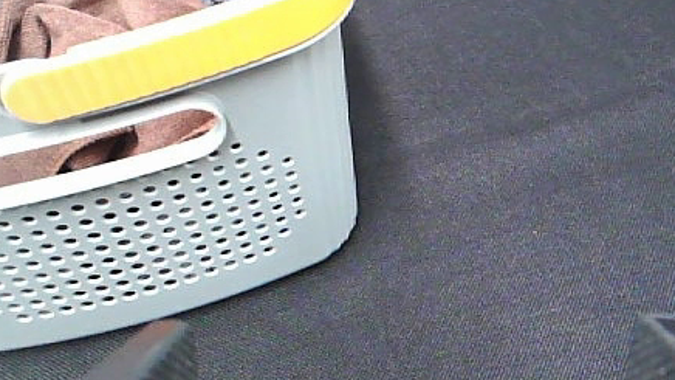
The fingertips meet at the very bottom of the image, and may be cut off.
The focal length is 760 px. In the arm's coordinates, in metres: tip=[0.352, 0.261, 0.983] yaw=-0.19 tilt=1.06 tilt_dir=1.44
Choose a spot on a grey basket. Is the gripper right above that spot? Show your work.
Grey basket: at (150, 239)
Going straight down, the gripper lands: below the image
Error right in the image ≈ -0.132 m
Error up in the image ≈ 0.150 m
Image right, in the arm's axes = (cos(yaw), sin(yaw)) = (cos(-0.19), sin(-0.19)) = (0.982, -0.189)
Image up, in the arm's axes = (-sin(yaw), cos(yaw)) = (0.189, 0.982)
Move = error right × image right + error up × image up = -0.132 × (0.982, -0.189) + 0.150 × (0.189, 0.982) = (-0.101, 0.172) m
Target = tip + move = (0.352, 0.261) + (-0.101, 0.172) = (0.251, 0.433) m
Distance to move = √((-0.101)² + 0.172²) = 0.199 m
Lined up (within 0.02 m)? 0.199 ≥ 0.02, so no
